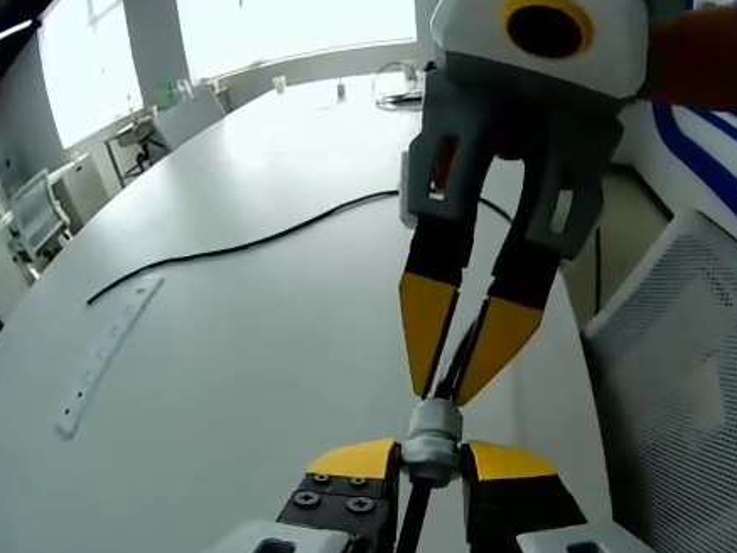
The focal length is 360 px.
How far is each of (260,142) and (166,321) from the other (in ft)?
2.30

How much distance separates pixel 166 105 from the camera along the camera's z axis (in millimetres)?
2582

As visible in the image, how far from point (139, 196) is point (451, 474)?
108.6 centimetres

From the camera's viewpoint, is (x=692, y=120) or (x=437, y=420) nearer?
(x=437, y=420)

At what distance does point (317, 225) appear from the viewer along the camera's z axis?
53.8 cm

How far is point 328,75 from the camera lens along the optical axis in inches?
84.76

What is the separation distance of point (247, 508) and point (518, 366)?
0.27 meters

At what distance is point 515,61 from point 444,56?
2.7 centimetres

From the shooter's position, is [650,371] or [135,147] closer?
[650,371]

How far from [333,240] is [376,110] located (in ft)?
2.35

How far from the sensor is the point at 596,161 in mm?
114

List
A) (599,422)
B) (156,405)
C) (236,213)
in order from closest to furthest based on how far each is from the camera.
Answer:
(599,422)
(156,405)
(236,213)

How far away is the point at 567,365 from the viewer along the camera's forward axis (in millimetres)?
280

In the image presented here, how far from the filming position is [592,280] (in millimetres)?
1372

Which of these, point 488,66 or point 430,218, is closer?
point 488,66

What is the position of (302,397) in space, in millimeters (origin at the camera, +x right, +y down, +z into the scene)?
(-63, 110, 314)

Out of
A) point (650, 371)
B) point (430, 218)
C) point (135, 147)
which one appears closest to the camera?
point (430, 218)

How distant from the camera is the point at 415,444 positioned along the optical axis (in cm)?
10.7

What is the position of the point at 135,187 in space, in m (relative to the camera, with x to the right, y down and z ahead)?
(-0.765, -0.280, 0.953)

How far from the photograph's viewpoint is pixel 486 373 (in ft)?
0.41

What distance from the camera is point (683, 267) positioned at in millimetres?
197

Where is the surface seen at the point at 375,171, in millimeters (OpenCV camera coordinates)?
(9, -200, 659)

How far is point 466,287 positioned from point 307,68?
2.35 meters
